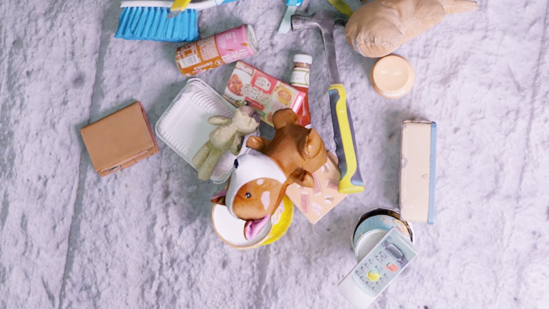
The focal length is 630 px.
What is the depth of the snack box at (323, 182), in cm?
108.9
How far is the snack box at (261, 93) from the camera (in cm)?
111.6
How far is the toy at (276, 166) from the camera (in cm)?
100.1
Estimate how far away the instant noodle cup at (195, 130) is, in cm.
115.4
